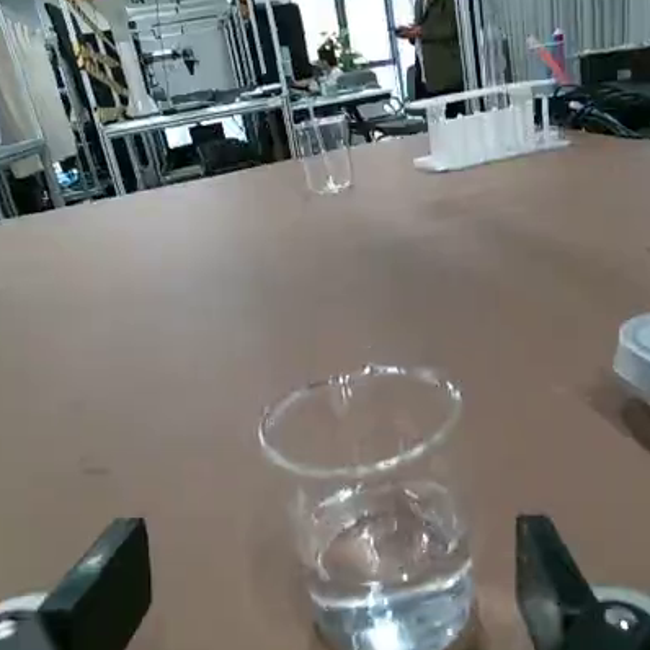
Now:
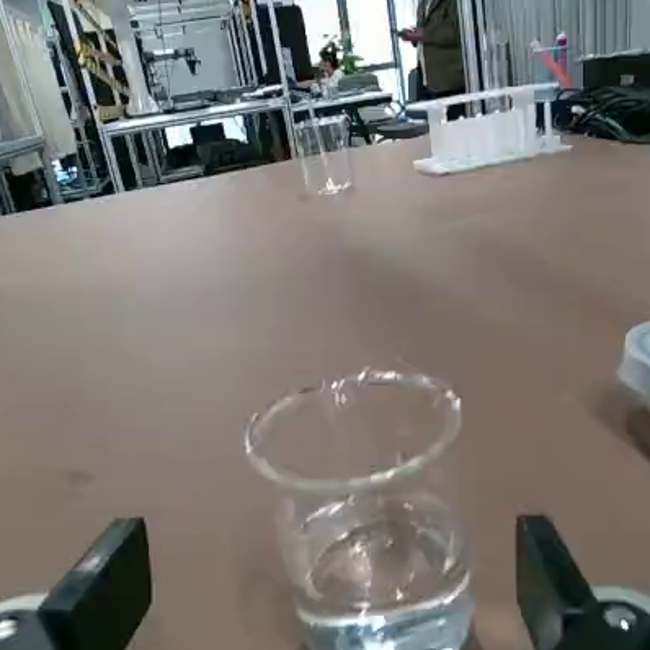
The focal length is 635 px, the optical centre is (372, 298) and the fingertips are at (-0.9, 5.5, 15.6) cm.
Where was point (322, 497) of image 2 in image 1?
[331, 485]
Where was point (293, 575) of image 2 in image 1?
[304, 560]
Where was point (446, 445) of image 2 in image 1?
[447, 434]
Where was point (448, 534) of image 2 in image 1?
[450, 519]
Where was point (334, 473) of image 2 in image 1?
[342, 462]
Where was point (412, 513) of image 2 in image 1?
[417, 501]
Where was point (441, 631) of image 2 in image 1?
[446, 608]
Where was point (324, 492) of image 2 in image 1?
[333, 480]
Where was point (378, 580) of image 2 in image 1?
[384, 564]
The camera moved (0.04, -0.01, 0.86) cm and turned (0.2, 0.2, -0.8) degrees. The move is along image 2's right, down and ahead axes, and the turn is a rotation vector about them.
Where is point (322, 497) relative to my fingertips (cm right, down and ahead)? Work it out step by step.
Same point in image 1: (331, 485)
Lens distortion: small
Corrected for the turn = (331, 485) rotated by (-0.2, -0.2, 0.8) degrees = (326, 487)
Parallax in y = 487 − 497 = -10 px
Pixels from centre = 487 − 298 = 189 px
Depth = (focal length × move down − pixels from centre × move ahead) ÷ parallax = (635 × (-0.01) − 189 × 0.86) ÷ (-10) = (-6.35 − 162.54) ÷ (-10) = -168.89 ÷ (-10) = 16.9 cm
Right of the camera = (x − centre x) × depth ÷ focal length = (322 − 372) × 16.9 ÷ 635 = -1.3 cm
Down from the camera = (y − centre y) × depth ÷ focal length = (497 − 298) × 16.9 ÷ 635 = 5.3 cm
Offset = (right, down, depth) − fingertips = (-1.3, 5.3, 16.9) − (-0.9, 5.5, 15.6) = (-0.4, -0.2, 1.3) cm
Between the fingers? maybe
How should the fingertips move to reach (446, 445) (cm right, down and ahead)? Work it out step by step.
Same point in image 1: (447, 434)
Lens distortion: small
Corrected for the turn = (447, 434) rotated by (-0.2, -0.2, 0.8) degrees = (443, 437)
Parallax in y = 437 − 445 = -8 px, too small to triangulate
Depth ≈ 19.8 cm
Right of the camera = (x − centre x) × depth ÷ focal length = (446 − 372) × 19.8 ÷ 635 = 2.3 cm
Down from the camera = (y − centre y) × depth ÷ focal length = (445 − 298) × 19.8 ÷ 635 = 4.6 cm
Offset = (right, down, depth) − fingertips = (2.3, 4.6, 19.8) − (-0.9, 5.5, 15.6) = (3.2, -0.9, 4.2) cm
Between the fingers? no
